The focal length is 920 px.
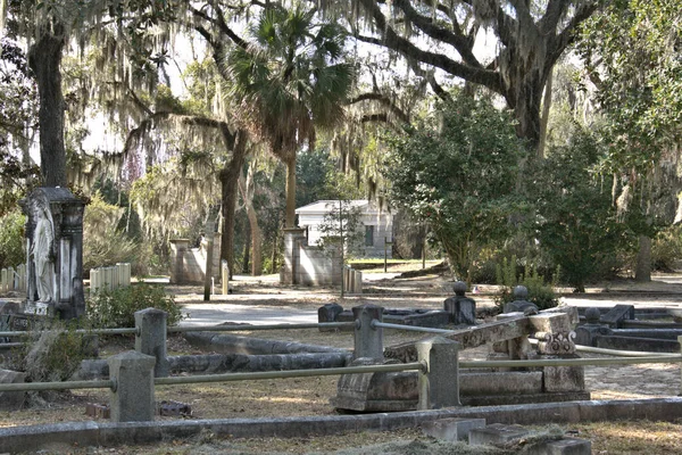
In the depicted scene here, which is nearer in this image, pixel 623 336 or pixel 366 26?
pixel 623 336

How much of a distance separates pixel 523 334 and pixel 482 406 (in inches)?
68.4

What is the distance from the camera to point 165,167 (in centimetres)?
3475

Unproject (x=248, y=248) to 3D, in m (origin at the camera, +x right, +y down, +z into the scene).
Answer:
(-5.33, 1.21, 52.84)

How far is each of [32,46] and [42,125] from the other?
183cm

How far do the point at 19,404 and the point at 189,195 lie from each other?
24359mm

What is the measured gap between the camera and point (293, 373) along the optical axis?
290 inches

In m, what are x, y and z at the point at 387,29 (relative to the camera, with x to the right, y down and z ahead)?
(1.35, -5.81, 26.88)

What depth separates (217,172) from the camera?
105 feet

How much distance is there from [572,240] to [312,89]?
8549 mm

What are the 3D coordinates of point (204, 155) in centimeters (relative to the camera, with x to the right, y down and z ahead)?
(-472, -249, 3164)

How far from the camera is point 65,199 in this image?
1413cm

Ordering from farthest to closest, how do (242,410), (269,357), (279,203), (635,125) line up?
(279,203)
(635,125)
(269,357)
(242,410)

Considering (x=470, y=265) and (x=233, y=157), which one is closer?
(x=470, y=265)

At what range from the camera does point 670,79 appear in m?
17.0

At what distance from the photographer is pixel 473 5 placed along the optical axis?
2623 centimetres

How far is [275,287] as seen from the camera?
103ft

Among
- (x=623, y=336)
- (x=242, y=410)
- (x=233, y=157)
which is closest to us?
(x=242, y=410)

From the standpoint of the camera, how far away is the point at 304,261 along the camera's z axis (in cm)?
3198

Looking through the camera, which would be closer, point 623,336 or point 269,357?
point 269,357

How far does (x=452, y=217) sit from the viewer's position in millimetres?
25109

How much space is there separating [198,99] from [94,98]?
179 inches

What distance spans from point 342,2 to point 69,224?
1344cm
